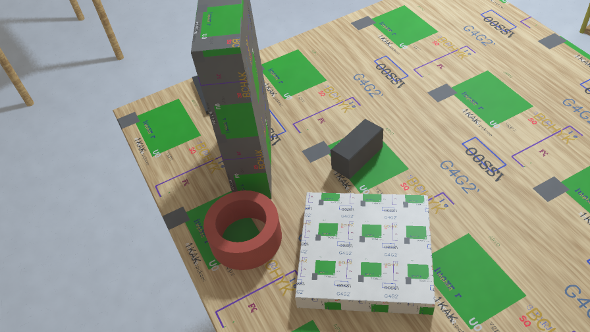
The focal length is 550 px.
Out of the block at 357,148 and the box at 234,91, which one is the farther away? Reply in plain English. Depth comparison of the block at 357,148 and the box at 234,91: the farther is the block.
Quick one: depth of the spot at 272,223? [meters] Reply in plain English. The spot at 272,223 sits 0.801 metres from the camera.
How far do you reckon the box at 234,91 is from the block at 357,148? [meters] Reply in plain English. In the real scene, the box at 234,91 and the block at 357,148 are separated by 0.253 metres, point to point.
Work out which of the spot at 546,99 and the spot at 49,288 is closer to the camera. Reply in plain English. Between the spot at 546,99 and the spot at 49,288, the one that comes first in depth is the spot at 546,99.
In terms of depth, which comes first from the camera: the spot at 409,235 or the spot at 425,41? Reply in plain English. When the spot at 409,235 and the spot at 425,41 are compared by distance to the camera, the closer is the spot at 409,235.
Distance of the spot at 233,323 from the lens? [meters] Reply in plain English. The depth of the spot at 233,323 is 0.757 metres.
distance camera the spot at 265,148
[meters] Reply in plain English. The spot at 265,148 is at a depth of 0.854 metres.
